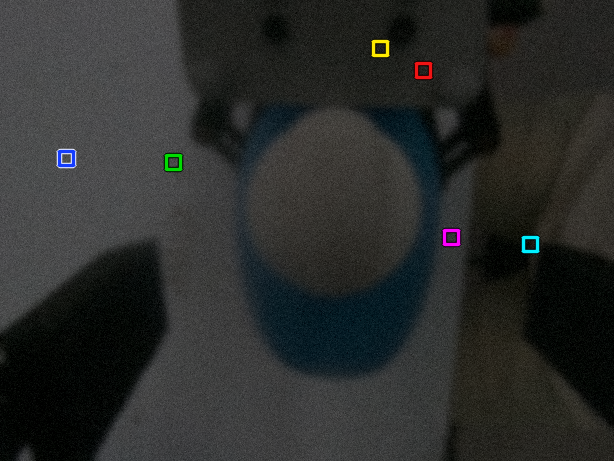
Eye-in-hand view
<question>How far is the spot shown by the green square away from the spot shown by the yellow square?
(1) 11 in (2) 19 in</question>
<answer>1</answer>
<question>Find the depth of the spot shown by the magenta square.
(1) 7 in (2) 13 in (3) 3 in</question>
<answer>2</answer>
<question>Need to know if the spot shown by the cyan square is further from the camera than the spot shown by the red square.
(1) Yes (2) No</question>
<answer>1</answer>
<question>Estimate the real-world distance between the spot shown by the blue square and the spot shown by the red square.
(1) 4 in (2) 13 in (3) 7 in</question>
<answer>2</answer>
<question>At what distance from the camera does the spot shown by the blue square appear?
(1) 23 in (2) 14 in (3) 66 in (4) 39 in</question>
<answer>2</answer>
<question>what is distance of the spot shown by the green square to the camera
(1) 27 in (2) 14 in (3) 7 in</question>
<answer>2</answer>
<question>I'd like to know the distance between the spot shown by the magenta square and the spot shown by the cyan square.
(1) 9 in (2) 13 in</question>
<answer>1</answer>
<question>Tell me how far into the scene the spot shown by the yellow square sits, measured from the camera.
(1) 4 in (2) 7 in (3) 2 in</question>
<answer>1</answer>
